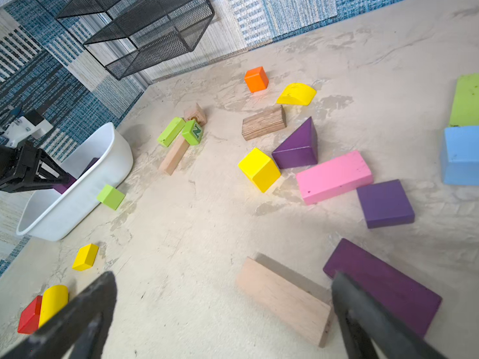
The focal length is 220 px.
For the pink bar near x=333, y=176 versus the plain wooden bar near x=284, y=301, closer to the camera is the plain wooden bar.
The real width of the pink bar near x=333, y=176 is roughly 31mm.
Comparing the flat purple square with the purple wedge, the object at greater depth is the purple wedge.
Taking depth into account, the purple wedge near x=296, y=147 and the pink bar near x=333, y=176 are 44mm apart.
